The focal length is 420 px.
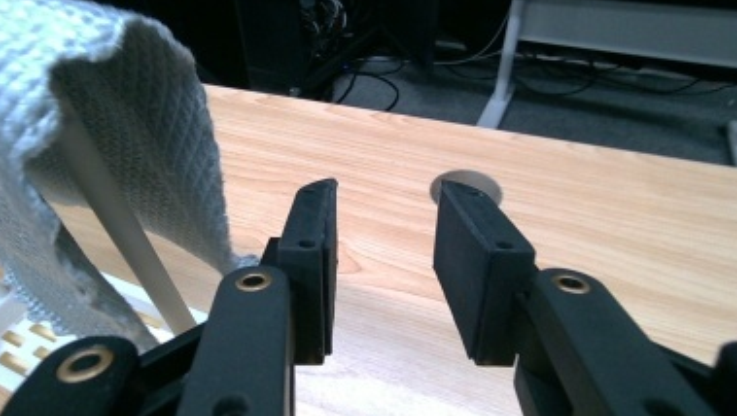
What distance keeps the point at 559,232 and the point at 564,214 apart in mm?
18

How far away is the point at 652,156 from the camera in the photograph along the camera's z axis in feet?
1.042

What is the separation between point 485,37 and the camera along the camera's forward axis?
5.606 feet

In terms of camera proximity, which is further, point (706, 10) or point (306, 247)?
point (706, 10)

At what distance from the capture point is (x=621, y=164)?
0.313 metres

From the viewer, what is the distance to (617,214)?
0.913ft

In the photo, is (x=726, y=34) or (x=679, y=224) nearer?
(x=679, y=224)

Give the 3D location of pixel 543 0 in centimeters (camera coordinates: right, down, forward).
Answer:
(52.9, -62.8, 128.4)

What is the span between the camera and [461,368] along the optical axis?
0.208 meters

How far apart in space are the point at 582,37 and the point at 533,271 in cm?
148.5

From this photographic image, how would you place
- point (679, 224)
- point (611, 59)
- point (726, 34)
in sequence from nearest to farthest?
point (679, 224) → point (726, 34) → point (611, 59)

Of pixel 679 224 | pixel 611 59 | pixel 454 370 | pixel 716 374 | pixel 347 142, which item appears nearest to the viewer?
pixel 716 374

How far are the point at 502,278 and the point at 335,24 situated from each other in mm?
1733

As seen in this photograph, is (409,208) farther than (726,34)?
No

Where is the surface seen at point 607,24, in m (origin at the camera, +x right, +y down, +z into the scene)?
(0.705, -0.543, 1.257)

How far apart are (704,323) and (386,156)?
218 millimetres

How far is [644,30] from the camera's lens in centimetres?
123.0

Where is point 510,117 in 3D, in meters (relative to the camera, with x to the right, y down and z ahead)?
(0.488, -0.313, 1.471)

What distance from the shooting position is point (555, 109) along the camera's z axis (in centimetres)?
149.3

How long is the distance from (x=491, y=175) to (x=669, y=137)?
137.0 centimetres

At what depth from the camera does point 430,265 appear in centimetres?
25.5

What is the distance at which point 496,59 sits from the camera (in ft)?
5.695

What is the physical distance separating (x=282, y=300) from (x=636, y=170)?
12.62 inches
